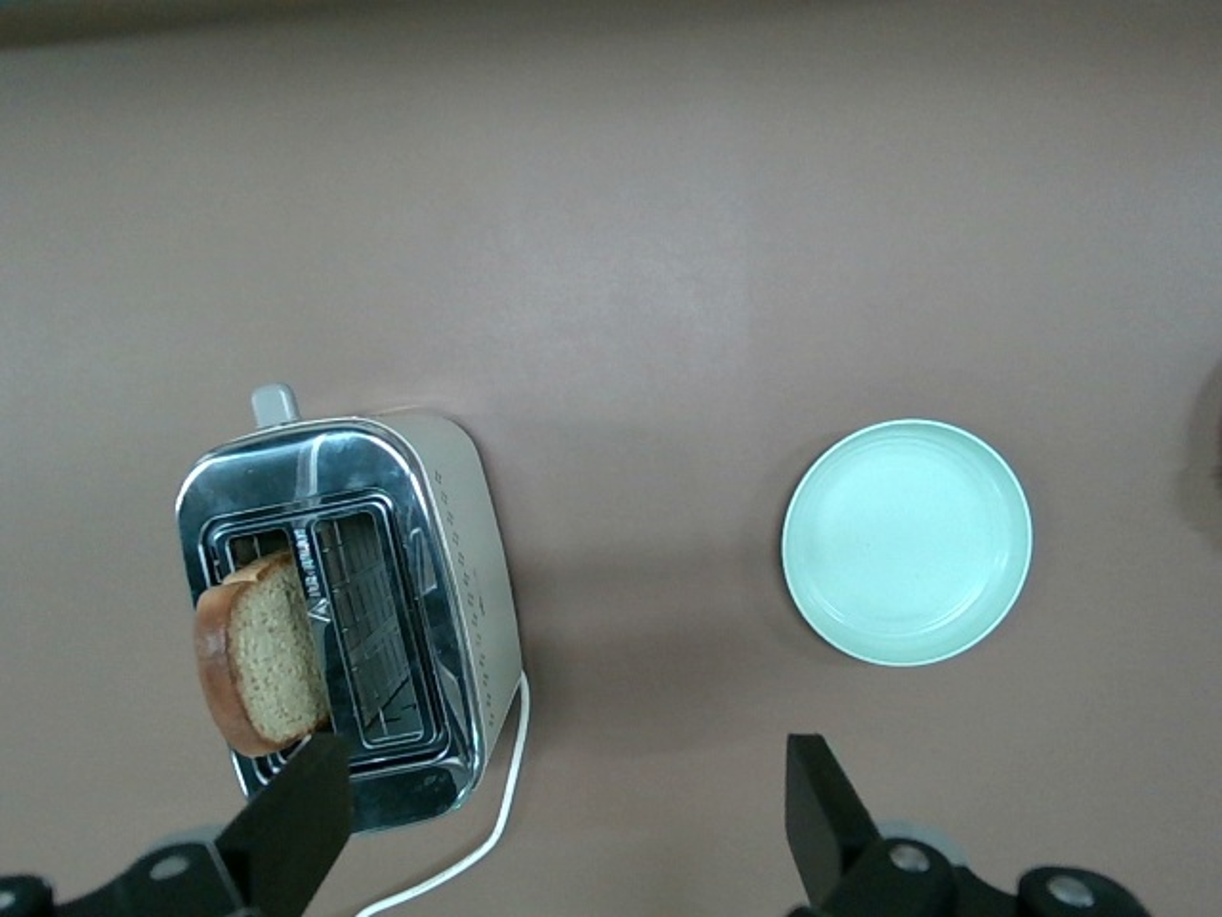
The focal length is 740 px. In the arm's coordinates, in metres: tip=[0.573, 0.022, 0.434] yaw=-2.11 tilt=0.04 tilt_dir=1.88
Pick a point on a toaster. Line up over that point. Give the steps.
Toaster: pixel (379, 501)
Going straight down, the gripper lands at: (619, 479)
Error right in the picture ≈ -0.133 m
Error up in the picture ≈ 0.014 m (measured in the arm's xy plane; from this camera angle, the point appears below the landing spot)
Picture right, in the arm's axes = (cos(yaw), sin(yaw)) = (cos(-2.11), sin(-2.11)) = (-0.513, -0.858)
Picture up, in the arm's axes = (-sin(yaw), cos(yaw)) = (0.858, -0.513)
Move = error right · picture right + error up · picture up = -0.133 · (-0.513, -0.858) + 0.014 · (0.858, -0.513) = (0.080, 0.107) m
Goal = tip + move = (0.573, 0.022) + (0.080, 0.107) = (0.653, 0.129) m
Length of the move = √(0.080² + 0.107²) = 0.134 m
Lined up already (within 0.02 m)? 0.134 ≥ 0.02, so no
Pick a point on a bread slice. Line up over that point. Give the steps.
Bread slice: pixel (260, 677)
Going straight down, the gripper lands at: (619, 479)
Error right in the picture ≈ -0.195 m
Error up in the picture ≈ -0.079 m
Picture right, in the arm's axes = (cos(yaw), sin(yaw)) = (cos(-2.11), sin(-2.11)) = (-0.513, -0.858)
Picture up, in the arm's axes = (-sin(yaw), cos(yaw)) = (0.858, -0.513)
Move = error right · picture right + error up · picture up = -0.195 · (-0.513, -0.858) + (-0.079) · (0.858, -0.513) = (0.032, 0.208) m
Goal = tip + move = (0.573, 0.022) + (0.032, 0.208) = (0.605, 0.230) m
Length of the move = √(0.032² + 0.208²) = 0.210 m
Lined up already (within 0.02 m)? 0.210 ≥ 0.02, so no
